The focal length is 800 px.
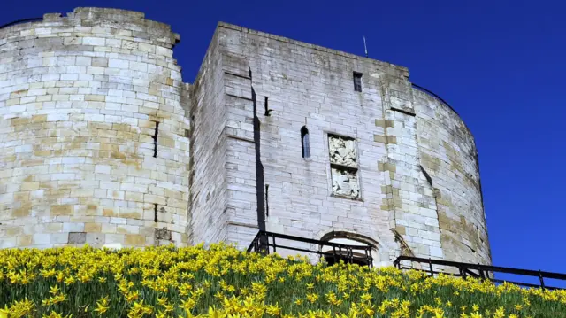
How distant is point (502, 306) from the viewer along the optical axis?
34.4 ft

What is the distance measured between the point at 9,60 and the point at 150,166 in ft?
15.9

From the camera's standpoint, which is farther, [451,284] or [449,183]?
[449,183]

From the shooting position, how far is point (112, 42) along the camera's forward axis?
2084 cm

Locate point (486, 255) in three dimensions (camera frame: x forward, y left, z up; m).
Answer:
(25.14, -6.41, -3.03)

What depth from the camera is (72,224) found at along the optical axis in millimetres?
18297

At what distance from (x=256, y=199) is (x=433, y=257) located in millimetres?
5077

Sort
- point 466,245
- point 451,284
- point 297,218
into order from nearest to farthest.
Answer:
point 451,284, point 297,218, point 466,245

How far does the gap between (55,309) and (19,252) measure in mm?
5696

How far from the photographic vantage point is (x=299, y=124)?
792 inches

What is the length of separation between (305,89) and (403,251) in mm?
4837

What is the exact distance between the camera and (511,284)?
44.0 feet

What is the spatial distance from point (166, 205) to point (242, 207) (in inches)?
114

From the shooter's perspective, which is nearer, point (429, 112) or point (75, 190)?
point (75, 190)

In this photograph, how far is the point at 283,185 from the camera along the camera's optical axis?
1884cm

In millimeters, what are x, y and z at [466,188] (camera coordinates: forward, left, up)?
(24516, -5623, -894)

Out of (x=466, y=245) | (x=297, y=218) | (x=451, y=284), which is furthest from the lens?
(x=466, y=245)

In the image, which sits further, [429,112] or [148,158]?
[429,112]

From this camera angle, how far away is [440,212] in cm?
2230

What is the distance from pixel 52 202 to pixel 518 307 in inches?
459

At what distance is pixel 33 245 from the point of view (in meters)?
17.9

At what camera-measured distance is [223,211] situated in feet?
56.9

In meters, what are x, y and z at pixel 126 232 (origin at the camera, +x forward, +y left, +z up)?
(18.50, 3.61, -1.70)
